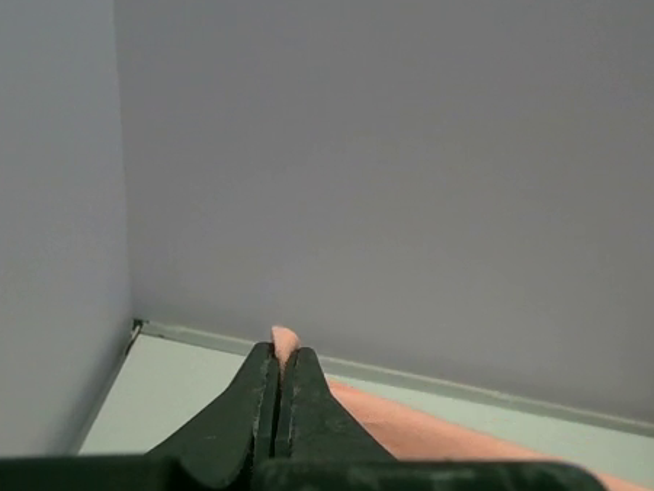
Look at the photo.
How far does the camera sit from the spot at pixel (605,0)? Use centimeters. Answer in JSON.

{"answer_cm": 60.5}

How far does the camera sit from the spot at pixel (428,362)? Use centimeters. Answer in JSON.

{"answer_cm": 91.7}

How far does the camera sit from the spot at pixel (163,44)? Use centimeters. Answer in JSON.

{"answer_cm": 67.4}

